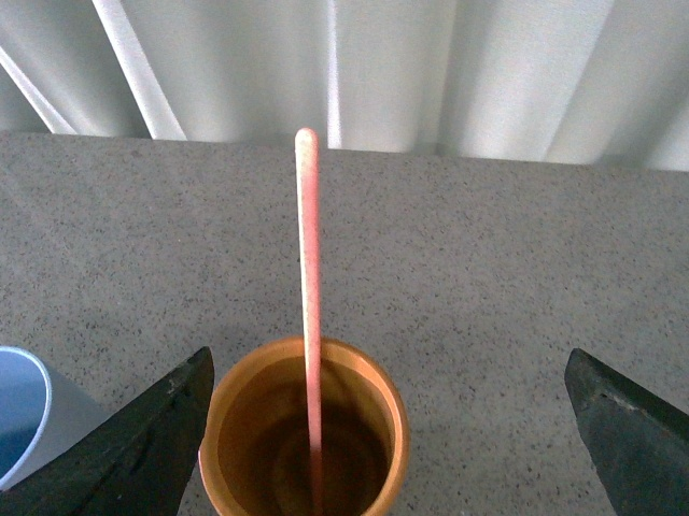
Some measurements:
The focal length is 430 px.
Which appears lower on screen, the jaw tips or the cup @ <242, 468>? The cup @ <242, 468>.
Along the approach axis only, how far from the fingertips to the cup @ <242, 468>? Around 1.8 inches.
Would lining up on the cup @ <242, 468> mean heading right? No.
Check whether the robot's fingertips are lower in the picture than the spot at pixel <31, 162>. Yes.
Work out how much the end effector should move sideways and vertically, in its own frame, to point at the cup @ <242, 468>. Left by 2.2 inches; down by 4.3 inches.
